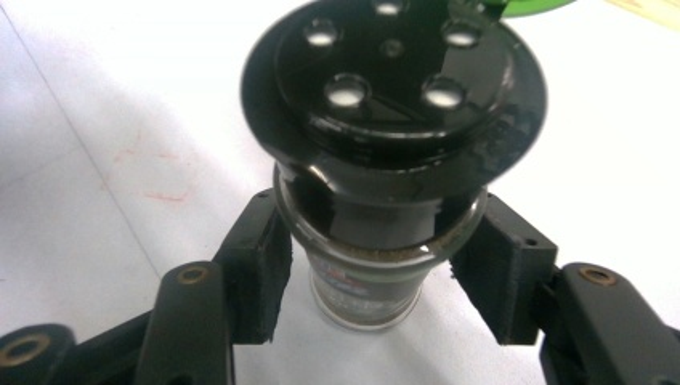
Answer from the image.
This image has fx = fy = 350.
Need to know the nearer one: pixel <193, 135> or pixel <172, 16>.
pixel <193, 135>

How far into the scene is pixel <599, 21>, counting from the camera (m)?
0.214

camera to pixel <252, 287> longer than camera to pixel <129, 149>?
nope

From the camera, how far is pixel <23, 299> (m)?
0.135

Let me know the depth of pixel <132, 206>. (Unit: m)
0.154

